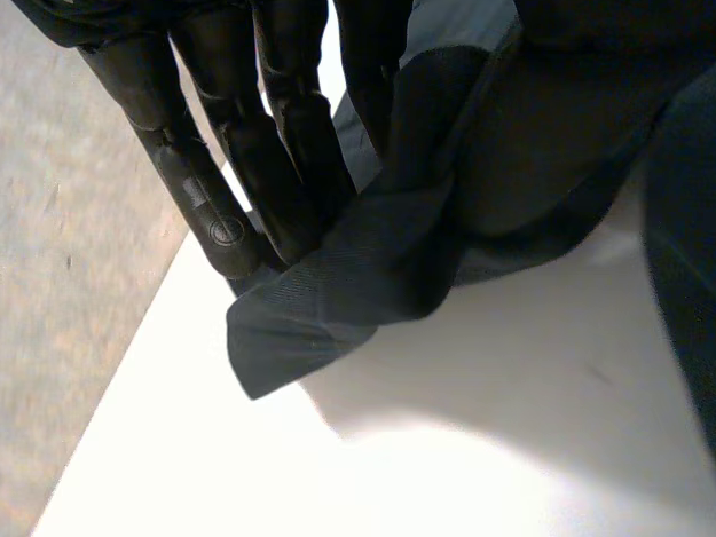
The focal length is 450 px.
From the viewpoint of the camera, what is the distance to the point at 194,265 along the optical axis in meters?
0.478

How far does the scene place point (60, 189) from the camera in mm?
484

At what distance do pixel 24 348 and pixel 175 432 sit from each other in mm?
277

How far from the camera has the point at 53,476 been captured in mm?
505

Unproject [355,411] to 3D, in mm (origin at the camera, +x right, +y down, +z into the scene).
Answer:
(-1, 63, 198)

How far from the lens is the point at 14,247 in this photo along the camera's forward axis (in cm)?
46.5

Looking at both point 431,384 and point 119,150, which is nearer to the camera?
point 431,384

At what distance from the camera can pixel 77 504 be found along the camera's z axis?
42.3 cm

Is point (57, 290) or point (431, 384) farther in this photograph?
point (57, 290)

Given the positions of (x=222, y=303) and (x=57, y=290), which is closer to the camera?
(x=222, y=303)

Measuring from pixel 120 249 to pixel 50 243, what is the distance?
0.069 metres

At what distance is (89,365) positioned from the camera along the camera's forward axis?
1.696 ft

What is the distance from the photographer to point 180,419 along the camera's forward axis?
326mm

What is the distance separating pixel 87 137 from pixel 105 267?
5.73 inches

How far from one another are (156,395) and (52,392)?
20.5 cm

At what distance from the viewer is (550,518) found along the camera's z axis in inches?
5.05

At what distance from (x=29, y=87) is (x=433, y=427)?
53.0 cm

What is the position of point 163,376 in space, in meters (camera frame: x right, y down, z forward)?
(-0.172, 0.095, 0.394)

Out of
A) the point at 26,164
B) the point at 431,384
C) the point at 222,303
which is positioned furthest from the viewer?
the point at 26,164

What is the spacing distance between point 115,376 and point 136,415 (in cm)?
14.9

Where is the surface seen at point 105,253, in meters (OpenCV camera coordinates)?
(-0.291, -0.017, 0.515)

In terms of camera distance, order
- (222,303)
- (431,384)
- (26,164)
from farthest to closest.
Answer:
(26,164) → (222,303) → (431,384)

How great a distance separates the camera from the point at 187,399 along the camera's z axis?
33.3 cm
